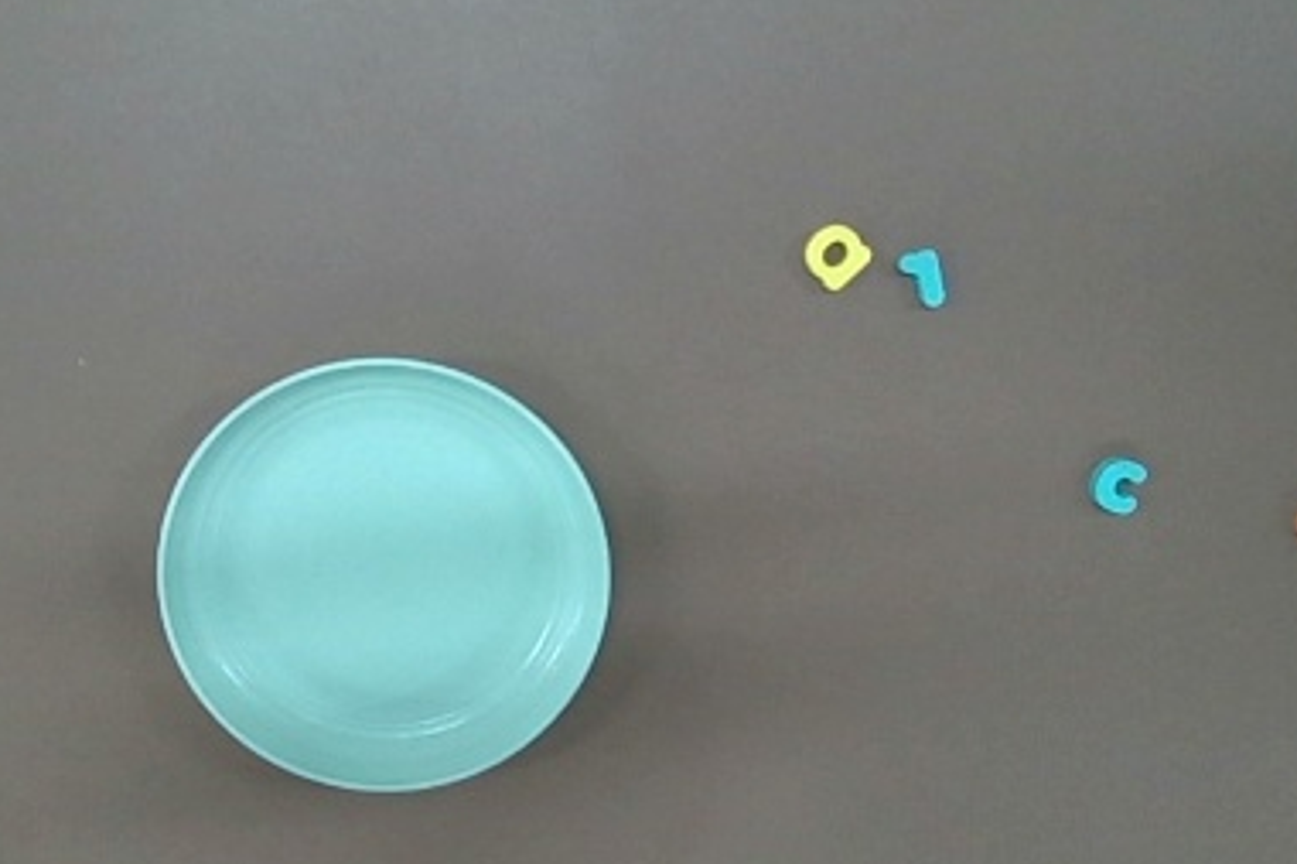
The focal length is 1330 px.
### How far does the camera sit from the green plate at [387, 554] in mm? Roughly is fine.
598

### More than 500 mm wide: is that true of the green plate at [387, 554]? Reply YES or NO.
NO

